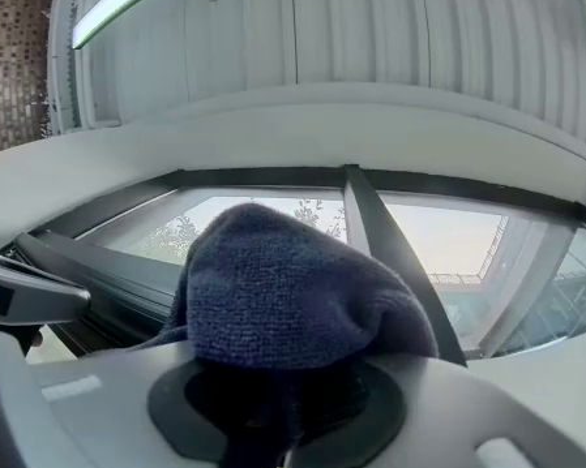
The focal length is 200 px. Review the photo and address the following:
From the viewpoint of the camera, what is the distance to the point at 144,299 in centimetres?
13.7

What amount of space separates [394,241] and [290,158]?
76.4 centimetres

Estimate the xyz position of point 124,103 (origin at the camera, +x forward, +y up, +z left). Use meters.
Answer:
(1.133, 1.089, 1.376)

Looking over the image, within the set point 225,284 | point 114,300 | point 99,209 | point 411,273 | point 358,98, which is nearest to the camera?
point 225,284

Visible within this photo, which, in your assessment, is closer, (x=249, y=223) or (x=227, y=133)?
(x=249, y=223)

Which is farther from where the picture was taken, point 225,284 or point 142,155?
point 142,155

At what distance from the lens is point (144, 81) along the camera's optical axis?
1032mm

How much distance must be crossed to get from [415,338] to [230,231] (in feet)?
0.298

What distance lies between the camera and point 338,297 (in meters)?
0.071

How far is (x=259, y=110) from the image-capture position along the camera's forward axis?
82.3 centimetres

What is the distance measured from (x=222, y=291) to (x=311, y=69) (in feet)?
4.055

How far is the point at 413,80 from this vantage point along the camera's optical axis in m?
0.808

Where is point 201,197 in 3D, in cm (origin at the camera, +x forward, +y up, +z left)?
(100.0, 19.9, 49.4)

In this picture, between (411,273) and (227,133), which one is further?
(227,133)

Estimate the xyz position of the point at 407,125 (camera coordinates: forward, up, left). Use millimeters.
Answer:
(739, 470, -505)

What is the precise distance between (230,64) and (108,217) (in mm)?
1073

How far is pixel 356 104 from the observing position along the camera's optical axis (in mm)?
746

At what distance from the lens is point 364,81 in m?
0.871

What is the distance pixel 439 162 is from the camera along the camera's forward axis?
0.774 metres

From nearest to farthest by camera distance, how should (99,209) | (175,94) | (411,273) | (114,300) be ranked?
(114,300), (411,273), (99,209), (175,94)

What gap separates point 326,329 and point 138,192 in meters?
1.020

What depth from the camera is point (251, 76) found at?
95.7 cm

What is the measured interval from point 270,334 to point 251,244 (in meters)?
0.034
